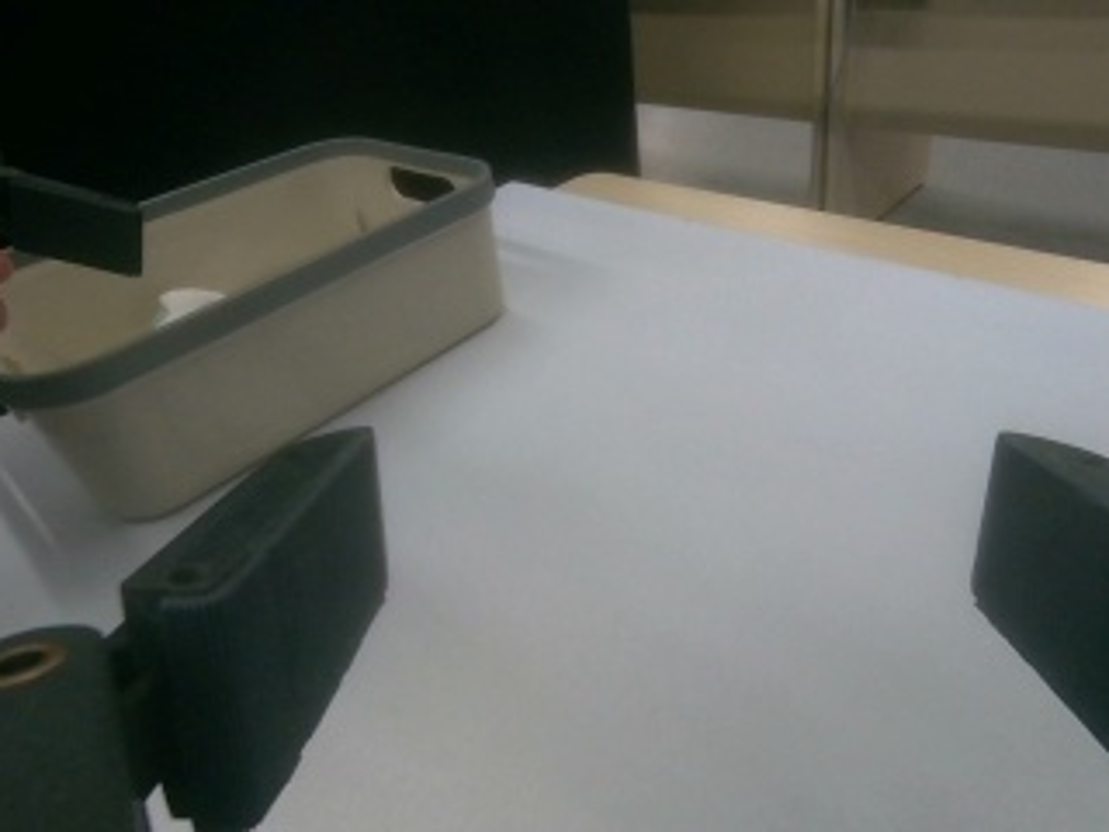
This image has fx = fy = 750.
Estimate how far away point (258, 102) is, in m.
1.001
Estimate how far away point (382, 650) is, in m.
0.276
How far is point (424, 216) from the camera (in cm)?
39.2
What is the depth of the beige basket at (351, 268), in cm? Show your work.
Physical span ≈ 24.3 cm
Edges: (32, 422), (491, 186)
Span in the image = √((491 - 32)² + (422 - 186)²) = 516 px
Distance from the camera = focal length · physical span / span in the image = 750 · 24.3 / 516 = 35.3 cm
